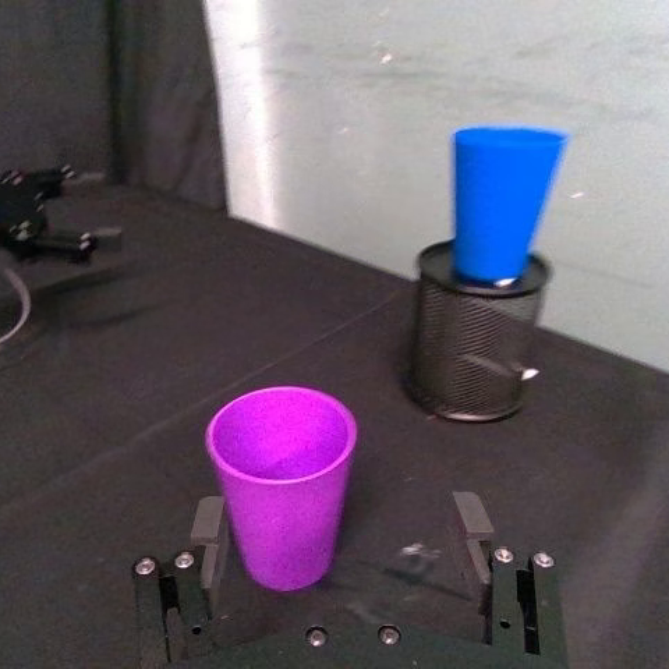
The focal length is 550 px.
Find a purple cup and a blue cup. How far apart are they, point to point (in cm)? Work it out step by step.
Purple cup: at (279, 442), depth ≈ 27.4 cm
Blue cup: at (505, 166), depth ≈ 29.4 cm
Difference in the image plane ≈ 18.8 cm
Depth difference = 29.4 - 27.4 = 2.0 cm
Distance = √(difference in the image plane² + depth difference²) = √(18.8² + 2.0²) = 18.9 cm
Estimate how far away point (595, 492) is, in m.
0.31
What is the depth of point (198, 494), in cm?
31.5
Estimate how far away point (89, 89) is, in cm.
83.1
